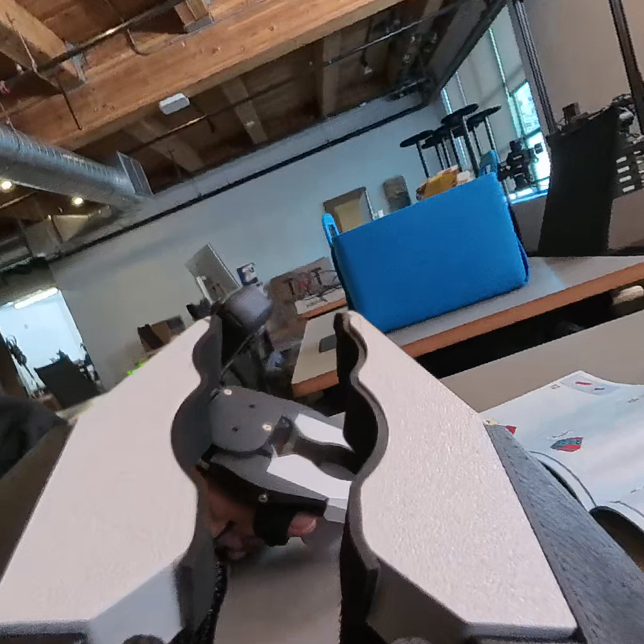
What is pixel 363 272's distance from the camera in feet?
4.12

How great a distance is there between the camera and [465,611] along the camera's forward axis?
64 mm

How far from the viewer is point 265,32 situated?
15.097ft

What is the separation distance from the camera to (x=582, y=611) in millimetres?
66

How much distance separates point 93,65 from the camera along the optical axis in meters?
4.58

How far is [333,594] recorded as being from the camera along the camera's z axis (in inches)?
11.29
